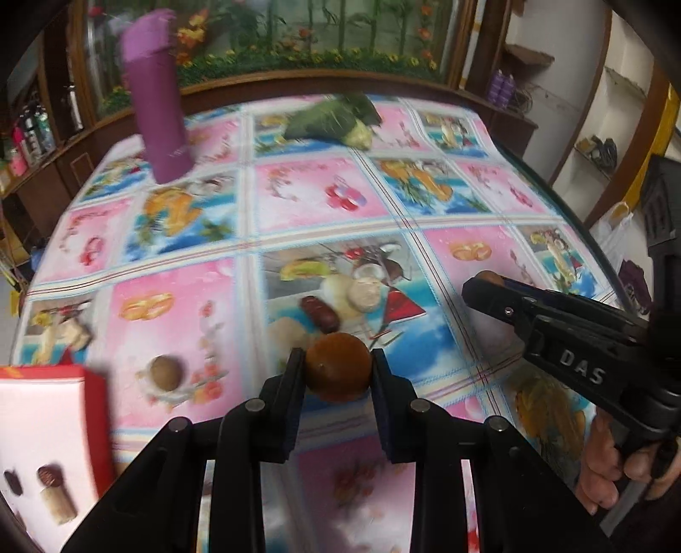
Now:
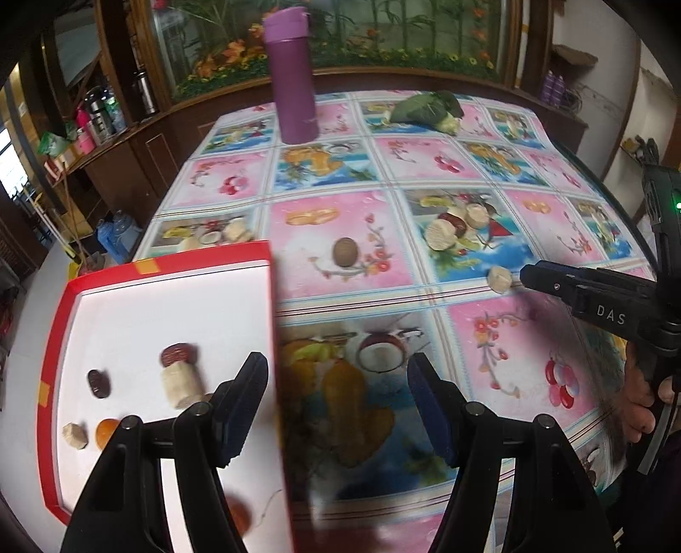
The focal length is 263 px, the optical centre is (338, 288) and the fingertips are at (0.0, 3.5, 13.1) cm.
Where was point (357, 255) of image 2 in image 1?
[183, 374]
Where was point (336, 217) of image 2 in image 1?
[170, 307]
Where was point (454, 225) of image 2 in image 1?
[315, 319]
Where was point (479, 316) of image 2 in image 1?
[344, 466]
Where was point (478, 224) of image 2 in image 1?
[363, 308]
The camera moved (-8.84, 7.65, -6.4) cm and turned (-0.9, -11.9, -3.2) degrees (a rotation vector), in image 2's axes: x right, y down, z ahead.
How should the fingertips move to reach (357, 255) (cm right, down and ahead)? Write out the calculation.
In image 1: (183, 374)
Lens distortion: too large to triangulate
Estimated depth ≈ 21.6 cm
Right of the camera = (x - centre x) × depth / focal length = (357 - 338) × 21.6 / 263 = 1.6 cm
Down from the camera = (y - centre y) × depth / focal length = (255 - 288) × 21.6 / 263 = -2.7 cm
Offset = (right, down, depth) - fingertips = (1.6, -2.7, 21.6) - (0.0, 3.5, 13.1) = (1.6, -6.2, 8.5) cm
Between the fingers? no
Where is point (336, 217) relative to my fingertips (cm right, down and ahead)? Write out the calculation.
In image 1: (170, 307)
Lens distortion: too large to triangulate
Estimated depth ≈ 25.5 cm
Right of the camera ≈ -0.2 cm
Down from the camera ≈ -7.1 cm
Offset = (right, down, depth) - fingertips = (-0.2, -7.1, 25.5) - (0.0, 3.5, 13.1) = (-0.2, -10.6, 12.4) cm
Between the fingers? no
